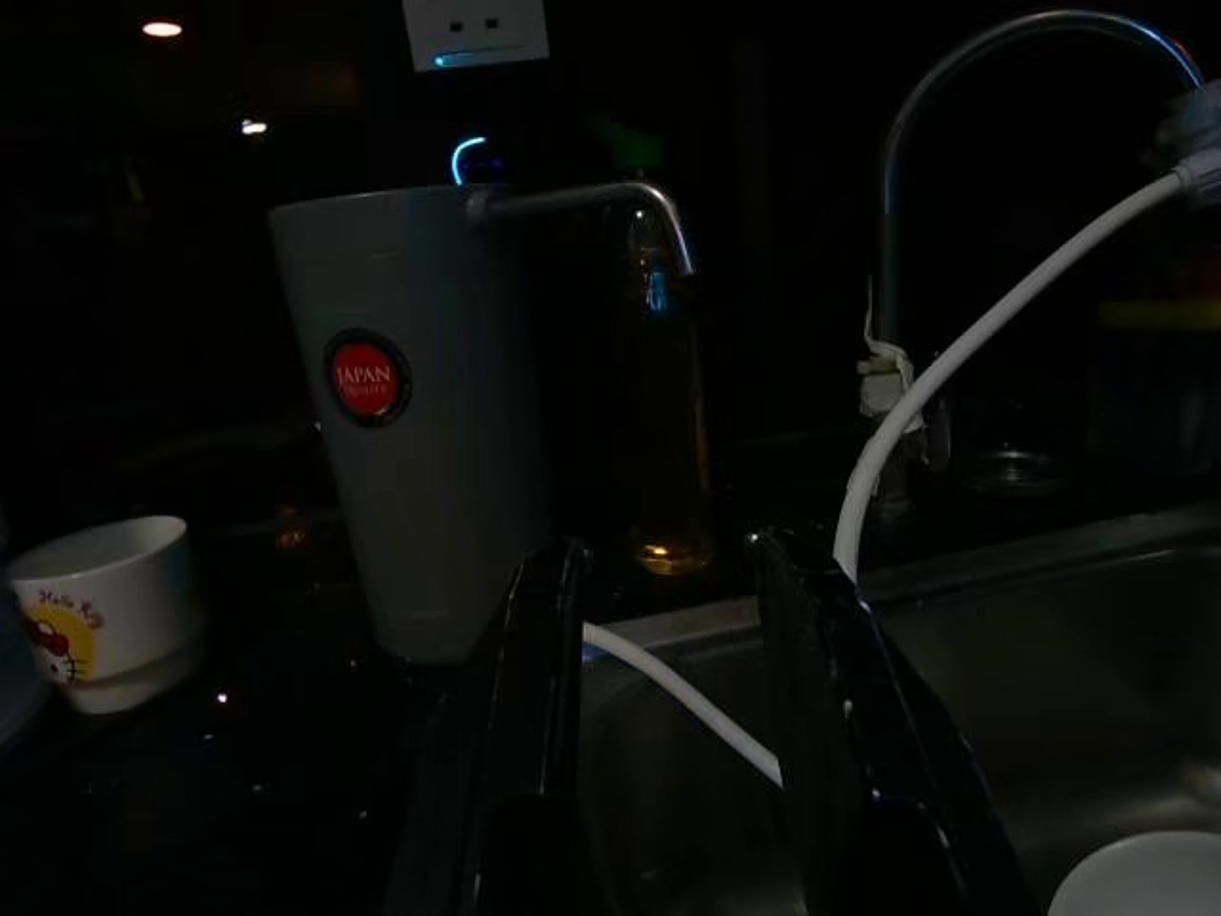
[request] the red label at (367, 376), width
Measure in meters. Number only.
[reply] 0.034
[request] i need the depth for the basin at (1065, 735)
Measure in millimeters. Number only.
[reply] 512
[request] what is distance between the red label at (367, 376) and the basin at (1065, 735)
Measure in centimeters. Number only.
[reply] 49.3
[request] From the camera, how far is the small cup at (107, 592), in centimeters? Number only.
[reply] 38.4
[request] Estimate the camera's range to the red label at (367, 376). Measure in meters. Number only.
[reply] 0.366
